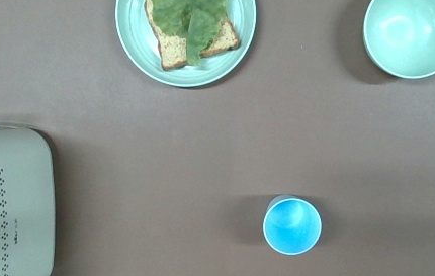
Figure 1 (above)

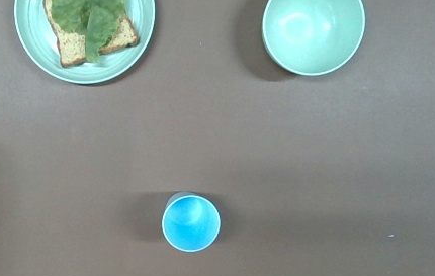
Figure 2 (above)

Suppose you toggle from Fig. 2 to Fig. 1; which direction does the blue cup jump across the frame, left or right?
right
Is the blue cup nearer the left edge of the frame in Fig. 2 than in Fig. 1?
yes
